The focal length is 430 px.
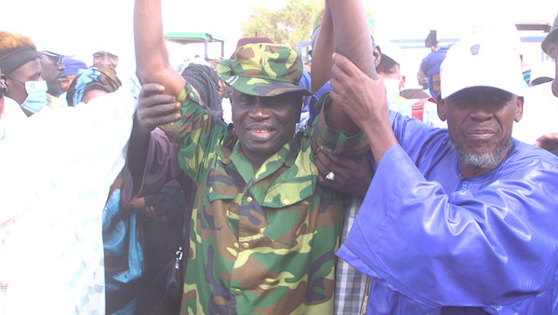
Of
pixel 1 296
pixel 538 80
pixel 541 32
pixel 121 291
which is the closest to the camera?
pixel 1 296

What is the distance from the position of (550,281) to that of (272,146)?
1.04m

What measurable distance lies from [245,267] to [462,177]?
2.79 ft

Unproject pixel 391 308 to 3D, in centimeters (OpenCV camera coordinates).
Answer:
(40, 54, 152)

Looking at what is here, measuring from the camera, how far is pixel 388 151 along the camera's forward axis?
4.39ft

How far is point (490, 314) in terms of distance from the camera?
4.20 ft

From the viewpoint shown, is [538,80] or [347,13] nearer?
[347,13]

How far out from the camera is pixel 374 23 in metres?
2.26

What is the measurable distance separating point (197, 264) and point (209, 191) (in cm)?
30

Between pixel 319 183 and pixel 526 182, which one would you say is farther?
pixel 319 183

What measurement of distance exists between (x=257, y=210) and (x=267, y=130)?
0.33m

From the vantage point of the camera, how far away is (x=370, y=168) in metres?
1.68

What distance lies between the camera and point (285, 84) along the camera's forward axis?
1.72 metres

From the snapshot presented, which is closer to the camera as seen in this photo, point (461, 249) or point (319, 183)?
point (461, 249)

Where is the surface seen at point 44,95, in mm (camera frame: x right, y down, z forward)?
(-1893, -498, 3436)

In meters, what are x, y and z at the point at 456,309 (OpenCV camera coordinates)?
(0.55, 0.47, 1.33)

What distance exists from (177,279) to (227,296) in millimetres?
462

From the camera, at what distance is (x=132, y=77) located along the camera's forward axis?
173 cm

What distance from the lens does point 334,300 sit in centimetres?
168

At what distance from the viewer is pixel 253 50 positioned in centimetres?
177

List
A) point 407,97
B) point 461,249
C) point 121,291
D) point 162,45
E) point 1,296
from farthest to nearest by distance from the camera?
point 407,97, point 121,291, point 162,45, point 1,296, point 461,249

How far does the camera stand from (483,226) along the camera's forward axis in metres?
1.17

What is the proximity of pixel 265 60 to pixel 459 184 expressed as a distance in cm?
88
